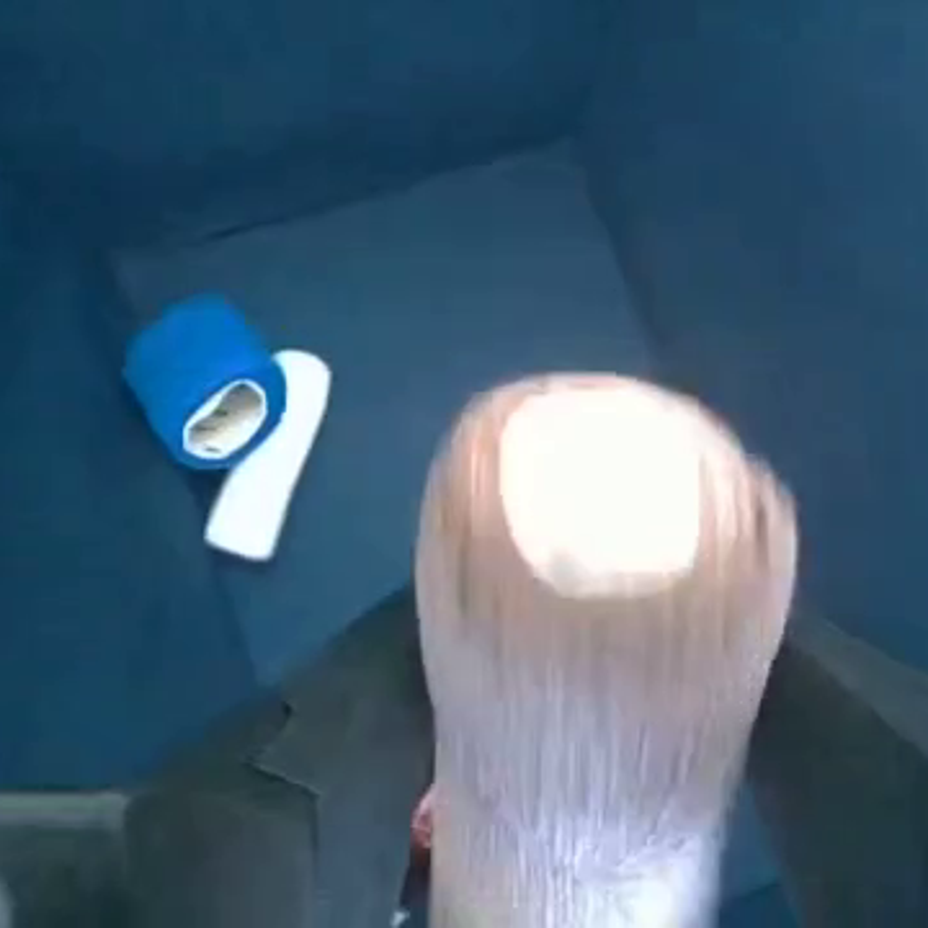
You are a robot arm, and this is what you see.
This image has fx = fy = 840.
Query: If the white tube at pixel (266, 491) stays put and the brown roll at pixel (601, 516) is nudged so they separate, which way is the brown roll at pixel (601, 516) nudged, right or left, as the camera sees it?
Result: right
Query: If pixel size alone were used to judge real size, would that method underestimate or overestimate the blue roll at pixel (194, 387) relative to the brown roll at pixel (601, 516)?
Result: underestimate
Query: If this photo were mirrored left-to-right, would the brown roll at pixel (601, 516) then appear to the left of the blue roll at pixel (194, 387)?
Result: yes
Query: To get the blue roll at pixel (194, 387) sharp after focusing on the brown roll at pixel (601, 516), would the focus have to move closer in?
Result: no
